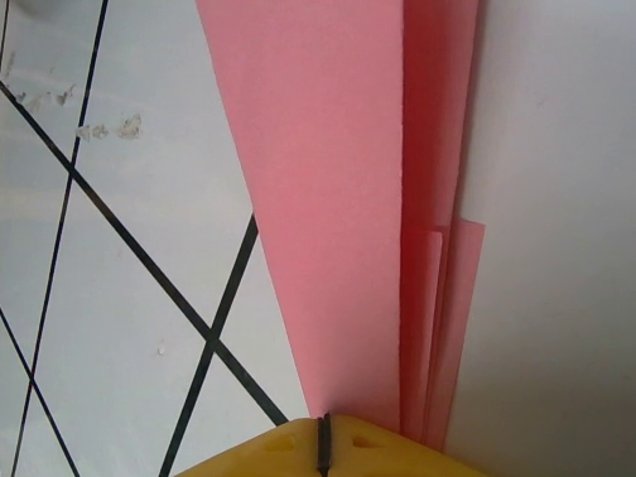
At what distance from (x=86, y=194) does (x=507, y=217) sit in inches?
5.84

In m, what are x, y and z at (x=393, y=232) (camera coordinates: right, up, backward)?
(0.012, 0.001, -0.083)

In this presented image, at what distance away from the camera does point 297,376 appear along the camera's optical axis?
10.4 centimetres

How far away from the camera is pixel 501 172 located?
74 millimetres

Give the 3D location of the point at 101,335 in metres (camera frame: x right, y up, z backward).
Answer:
(-0.074, -0.033, -0.167)

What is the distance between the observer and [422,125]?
7.9 cm

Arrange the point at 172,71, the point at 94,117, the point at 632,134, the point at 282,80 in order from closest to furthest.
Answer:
the point at 632,134, the point at 282,80, the point at 172,71, the point at 94,117

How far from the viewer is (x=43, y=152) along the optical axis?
20.1 centimetres

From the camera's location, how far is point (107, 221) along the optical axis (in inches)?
6.41

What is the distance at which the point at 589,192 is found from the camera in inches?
2.61

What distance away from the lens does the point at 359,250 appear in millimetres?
88

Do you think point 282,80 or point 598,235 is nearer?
point 598,235

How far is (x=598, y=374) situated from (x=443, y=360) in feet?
0.074

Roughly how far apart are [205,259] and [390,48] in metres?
0.070

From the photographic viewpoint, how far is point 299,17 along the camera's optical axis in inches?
3.64

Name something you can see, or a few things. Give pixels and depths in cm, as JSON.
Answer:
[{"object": "paper plane", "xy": [329, 144], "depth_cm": 9.0}]

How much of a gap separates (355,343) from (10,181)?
0.211 m

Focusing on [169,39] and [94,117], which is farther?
[94,117]
